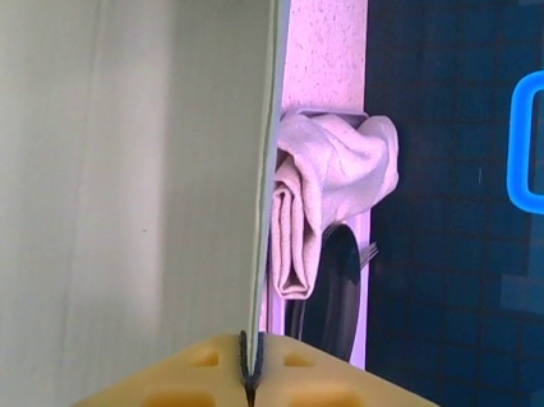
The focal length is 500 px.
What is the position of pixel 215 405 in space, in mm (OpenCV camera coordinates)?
(-8, 27, 69)

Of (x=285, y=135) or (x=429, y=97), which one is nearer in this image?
(x=285, y=135)

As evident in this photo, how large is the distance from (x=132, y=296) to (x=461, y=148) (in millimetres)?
424

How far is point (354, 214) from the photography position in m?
0.461

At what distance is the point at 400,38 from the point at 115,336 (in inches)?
17.79

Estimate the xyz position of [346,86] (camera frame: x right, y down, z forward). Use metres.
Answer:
(0.071, -0.112, 0.474)

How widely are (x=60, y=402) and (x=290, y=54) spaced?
0.269 metres

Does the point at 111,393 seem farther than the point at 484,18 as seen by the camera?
No

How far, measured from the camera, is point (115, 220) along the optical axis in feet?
0.528

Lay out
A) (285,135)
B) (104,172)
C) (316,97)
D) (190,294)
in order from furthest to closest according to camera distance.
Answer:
(316,97) → (285,135) → (104,172) → (190,294)

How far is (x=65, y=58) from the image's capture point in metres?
0.166

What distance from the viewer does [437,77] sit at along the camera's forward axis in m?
0.503

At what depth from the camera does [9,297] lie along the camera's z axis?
0.562ft

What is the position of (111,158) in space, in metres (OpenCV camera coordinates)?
(-0.053, -0.015, 0.162)

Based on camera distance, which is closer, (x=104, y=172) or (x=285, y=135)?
(x=104, y=172)

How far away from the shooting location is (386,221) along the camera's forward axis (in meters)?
0.539

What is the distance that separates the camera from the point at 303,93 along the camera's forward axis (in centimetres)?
37.9

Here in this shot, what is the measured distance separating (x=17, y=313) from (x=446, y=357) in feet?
1.515

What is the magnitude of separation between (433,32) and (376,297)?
0.926 ft

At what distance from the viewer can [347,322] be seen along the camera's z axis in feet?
1.518

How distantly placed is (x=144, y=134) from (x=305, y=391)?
10.7 cm

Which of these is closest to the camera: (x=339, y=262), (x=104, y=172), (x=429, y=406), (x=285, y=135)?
(x=429, y=406)

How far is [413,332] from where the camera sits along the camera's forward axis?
1.771 ft
